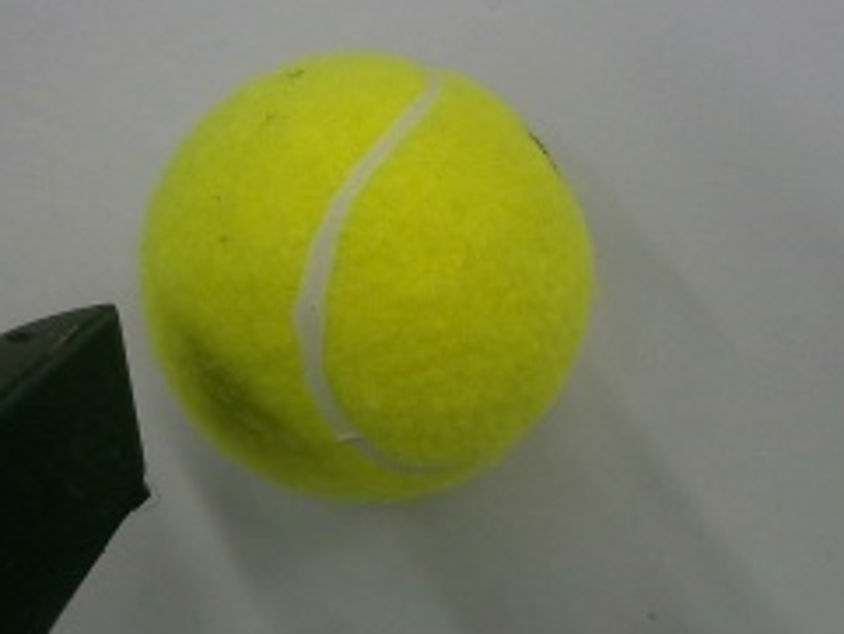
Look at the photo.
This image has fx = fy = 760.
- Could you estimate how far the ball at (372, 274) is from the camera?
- Roughly 87 millimeters from the viewpoint.
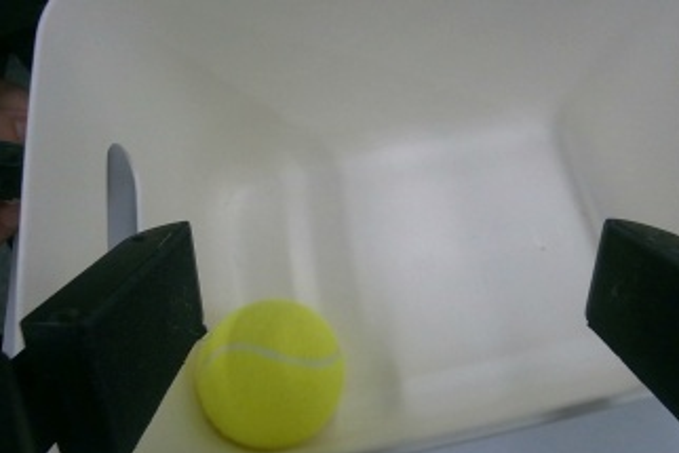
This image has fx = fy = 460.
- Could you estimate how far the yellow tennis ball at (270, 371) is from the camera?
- Roughly 205 millimeters from the viewpoint.
